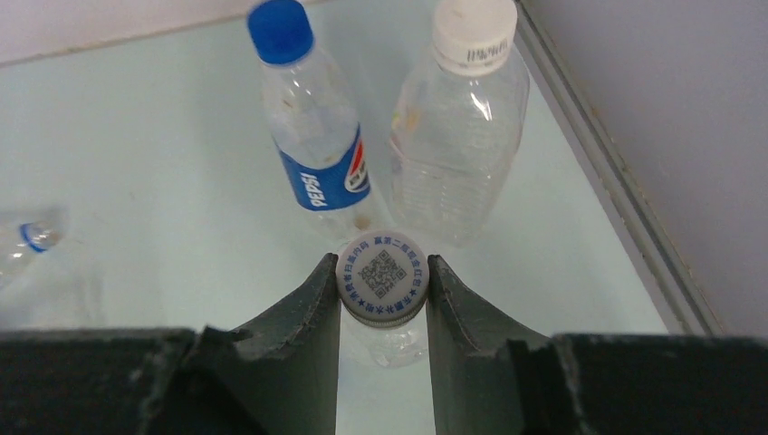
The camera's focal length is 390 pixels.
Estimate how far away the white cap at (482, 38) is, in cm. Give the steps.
True span ≈ 3.7 cm
Edge pixels: (433, 38), (512, 38)
Span in the image = 512 - 433 = 79 px
Distance from the camera = focal length × true span / span in the image = 390 × 3.7 / 79 = 18.3 cm
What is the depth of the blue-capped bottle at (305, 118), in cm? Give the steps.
True span ≈ 5.5 cm
Edge pixels: (269, 128), (354, 106)
Span in the image = √((354 - 269)² + (128 - 106)²) = 88 px
Distance from the camera = focal length × true span / span in the image = 390 × 5.5 / 88 = 24.4 cm
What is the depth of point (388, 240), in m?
0.130
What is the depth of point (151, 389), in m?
0.035
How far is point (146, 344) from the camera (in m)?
0.035
